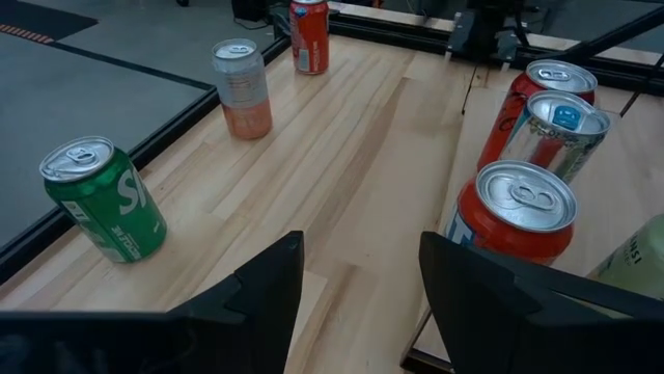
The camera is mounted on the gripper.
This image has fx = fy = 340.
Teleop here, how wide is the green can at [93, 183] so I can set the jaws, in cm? 6.7 centimetres wide.
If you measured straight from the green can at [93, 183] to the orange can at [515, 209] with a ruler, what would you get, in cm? About 30.8 centimetres, straight-line.
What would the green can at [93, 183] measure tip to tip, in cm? 12.8 centimetres, roughly.
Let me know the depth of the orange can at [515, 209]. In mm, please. The orange can at [515, 209] sits about 186 millimetres away.
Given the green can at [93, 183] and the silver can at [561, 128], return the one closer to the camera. the silver can
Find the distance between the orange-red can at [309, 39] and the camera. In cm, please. The orange-red can at [309, 39] sits about 56.2 centimetres away.
